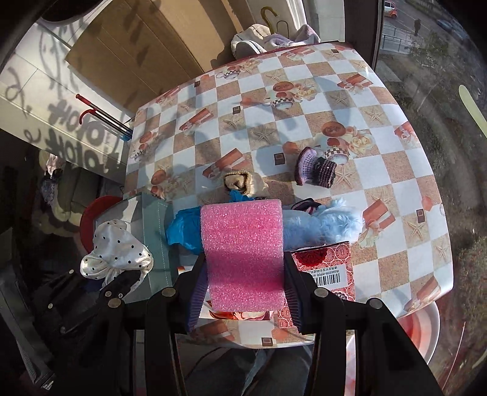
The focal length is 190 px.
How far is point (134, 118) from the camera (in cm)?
100.2
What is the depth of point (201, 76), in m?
0.48
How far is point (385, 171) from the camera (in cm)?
28.0
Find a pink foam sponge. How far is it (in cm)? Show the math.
Pixel: (240, 234)
Edges: (206, 259), (282, 254)
Apparent span = sqrt((282 - 206)^2 + (259 - 254)^2) = 76 px
Actual span ≈ 4.5 cm
Depth = focal length * actual span / apparent span = 190 * 4.5 / 76 = 11.2 cm
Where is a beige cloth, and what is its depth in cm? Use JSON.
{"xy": [251, 185], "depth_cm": 28.7}
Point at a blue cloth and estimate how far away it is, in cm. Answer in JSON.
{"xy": [183, 231], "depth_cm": 31.8}
